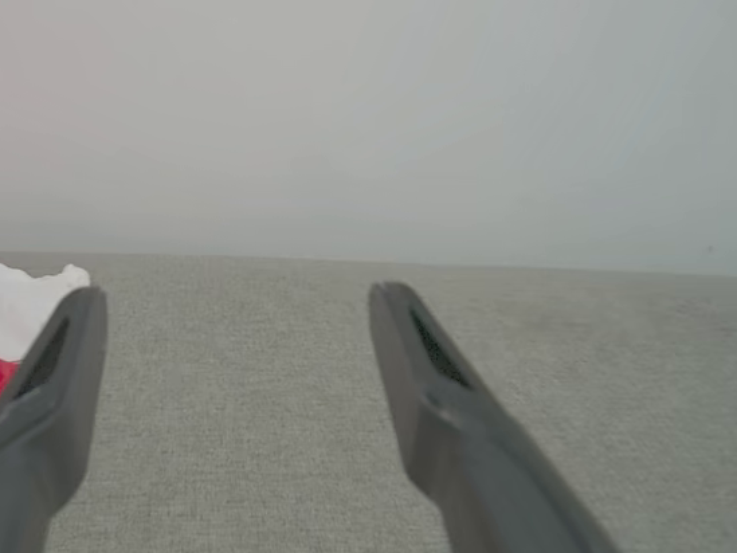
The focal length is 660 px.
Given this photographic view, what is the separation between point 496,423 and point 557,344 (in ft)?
1.14

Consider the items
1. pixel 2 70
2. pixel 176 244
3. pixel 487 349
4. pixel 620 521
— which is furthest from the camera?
pixel 176 244

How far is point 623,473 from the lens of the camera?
329mm

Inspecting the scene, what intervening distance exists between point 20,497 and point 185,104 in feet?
1.78

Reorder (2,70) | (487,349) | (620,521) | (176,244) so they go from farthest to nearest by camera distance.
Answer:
(176,244) → (2,70) → (487,349) → (620,521)

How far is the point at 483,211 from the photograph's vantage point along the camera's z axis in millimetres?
712

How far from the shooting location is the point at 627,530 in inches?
11.94

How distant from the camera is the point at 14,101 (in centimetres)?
52.0

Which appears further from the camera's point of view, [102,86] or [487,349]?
[102,86]

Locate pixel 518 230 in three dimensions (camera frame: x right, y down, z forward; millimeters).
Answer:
(156, -50, 736)

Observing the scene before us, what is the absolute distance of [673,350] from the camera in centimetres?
42.4

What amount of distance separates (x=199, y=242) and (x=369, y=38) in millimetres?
254

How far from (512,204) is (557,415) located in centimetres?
39.3

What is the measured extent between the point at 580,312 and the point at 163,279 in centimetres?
26.8

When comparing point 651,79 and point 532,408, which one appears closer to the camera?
point 532,408

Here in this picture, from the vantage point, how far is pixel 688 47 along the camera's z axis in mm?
681

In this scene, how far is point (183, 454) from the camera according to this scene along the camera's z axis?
0.975 feet

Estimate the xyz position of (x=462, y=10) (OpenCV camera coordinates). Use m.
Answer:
(0.085, -0.242, 0.598)

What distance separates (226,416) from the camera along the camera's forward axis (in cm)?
32.0

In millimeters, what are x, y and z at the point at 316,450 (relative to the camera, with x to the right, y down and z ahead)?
(-25, 80, 311)

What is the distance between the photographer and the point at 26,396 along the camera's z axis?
0.251ft

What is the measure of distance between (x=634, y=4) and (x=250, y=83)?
0.37 meters
